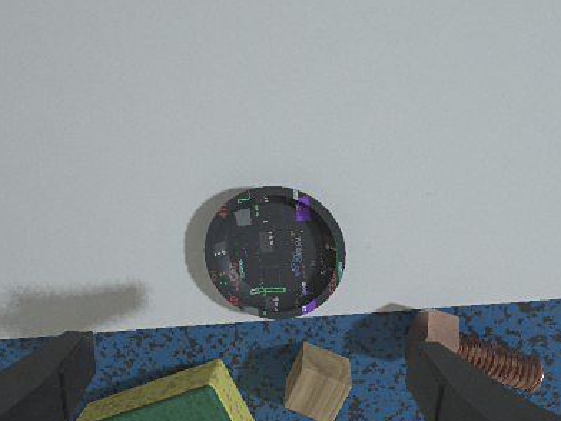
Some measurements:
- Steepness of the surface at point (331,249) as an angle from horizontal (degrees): 50
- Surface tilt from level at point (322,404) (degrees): 0
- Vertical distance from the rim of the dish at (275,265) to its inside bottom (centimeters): 1
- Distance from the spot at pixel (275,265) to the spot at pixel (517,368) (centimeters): 13
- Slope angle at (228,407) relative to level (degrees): 88
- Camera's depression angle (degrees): 75
